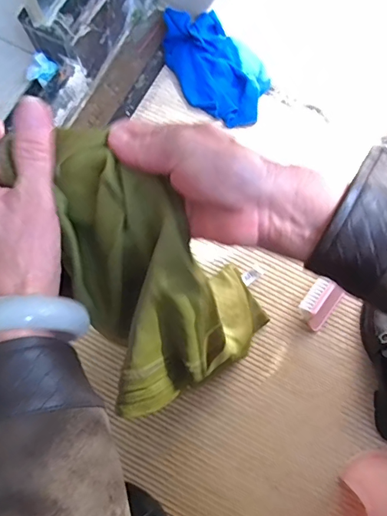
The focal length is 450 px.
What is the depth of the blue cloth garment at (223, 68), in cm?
83.4
